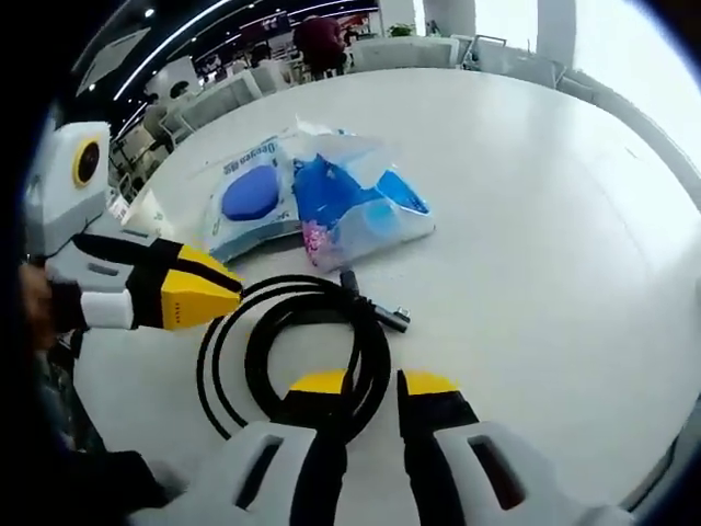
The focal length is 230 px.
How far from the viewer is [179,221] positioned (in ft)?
0.925

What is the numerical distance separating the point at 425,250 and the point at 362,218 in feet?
0.208

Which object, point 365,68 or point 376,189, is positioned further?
point 365,68

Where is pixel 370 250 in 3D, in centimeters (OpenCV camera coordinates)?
(0.0, -1.3, 18.2)

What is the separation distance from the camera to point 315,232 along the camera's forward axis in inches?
6.99

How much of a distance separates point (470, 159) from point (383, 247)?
182mm

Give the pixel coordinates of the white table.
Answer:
[570, 208]

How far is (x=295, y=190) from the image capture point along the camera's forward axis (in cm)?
22.0

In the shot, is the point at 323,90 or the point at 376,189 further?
the point at 323,90

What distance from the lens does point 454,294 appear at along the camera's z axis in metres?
0.165

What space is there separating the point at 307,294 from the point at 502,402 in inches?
6.27

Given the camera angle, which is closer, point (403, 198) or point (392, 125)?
point (403, 198)

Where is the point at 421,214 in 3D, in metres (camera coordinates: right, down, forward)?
(0.038, -0.040, 0.170)

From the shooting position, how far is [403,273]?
180mm

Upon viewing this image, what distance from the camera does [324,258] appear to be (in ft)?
0.574

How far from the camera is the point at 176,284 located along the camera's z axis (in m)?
0.088

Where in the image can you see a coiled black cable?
[296, 351]

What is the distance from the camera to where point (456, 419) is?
0.063 metres

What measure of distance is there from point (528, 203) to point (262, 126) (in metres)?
0.567
